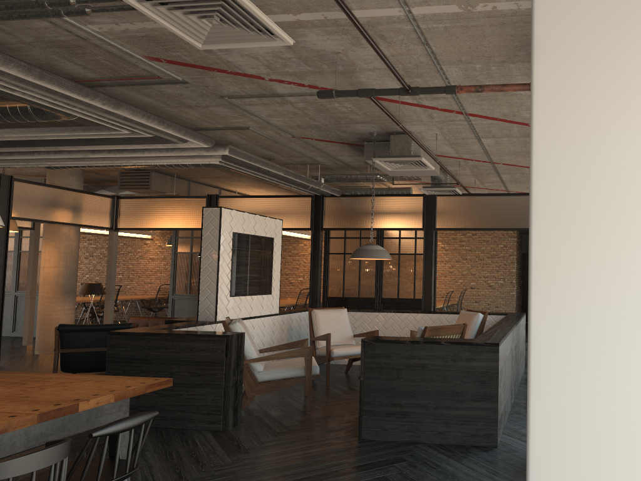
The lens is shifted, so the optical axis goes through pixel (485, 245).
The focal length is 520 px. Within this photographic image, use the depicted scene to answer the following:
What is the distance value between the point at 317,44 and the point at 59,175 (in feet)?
24.7

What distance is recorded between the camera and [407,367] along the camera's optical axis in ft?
14.1

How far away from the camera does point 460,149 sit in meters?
7.18

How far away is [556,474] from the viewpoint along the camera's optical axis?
0.81 metres

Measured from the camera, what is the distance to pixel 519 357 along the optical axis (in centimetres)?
652

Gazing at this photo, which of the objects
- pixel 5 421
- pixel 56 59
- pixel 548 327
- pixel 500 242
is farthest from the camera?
pixel 500 242

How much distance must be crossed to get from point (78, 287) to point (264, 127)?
12720 millimetres

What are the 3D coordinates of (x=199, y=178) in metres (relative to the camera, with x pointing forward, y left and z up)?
(9.56, 5.25, 1.24)

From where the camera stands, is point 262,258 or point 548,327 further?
point 262,258

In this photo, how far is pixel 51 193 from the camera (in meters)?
8.28

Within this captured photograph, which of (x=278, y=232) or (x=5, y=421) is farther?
(x=278, y=232)

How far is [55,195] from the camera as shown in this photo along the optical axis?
8.35 metres

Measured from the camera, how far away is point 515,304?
13.2 meters

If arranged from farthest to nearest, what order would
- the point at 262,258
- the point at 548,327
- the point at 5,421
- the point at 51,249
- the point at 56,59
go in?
the point at 51,249 → the point at 262,258 → the point at 56,59 → the point at 5,421 → the point at 548,327

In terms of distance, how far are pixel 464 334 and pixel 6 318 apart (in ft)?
37.2

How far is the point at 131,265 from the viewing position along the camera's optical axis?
48.1 ft

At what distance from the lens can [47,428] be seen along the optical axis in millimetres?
2172

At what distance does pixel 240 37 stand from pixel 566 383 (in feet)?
9.91

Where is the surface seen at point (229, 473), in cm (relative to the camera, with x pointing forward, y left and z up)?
(354, 174, -155)

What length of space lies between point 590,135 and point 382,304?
30.4 ft

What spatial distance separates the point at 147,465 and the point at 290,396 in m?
2.12

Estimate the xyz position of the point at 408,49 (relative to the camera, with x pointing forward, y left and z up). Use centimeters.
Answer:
(401, 60, 151)

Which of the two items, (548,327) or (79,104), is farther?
(79,104)
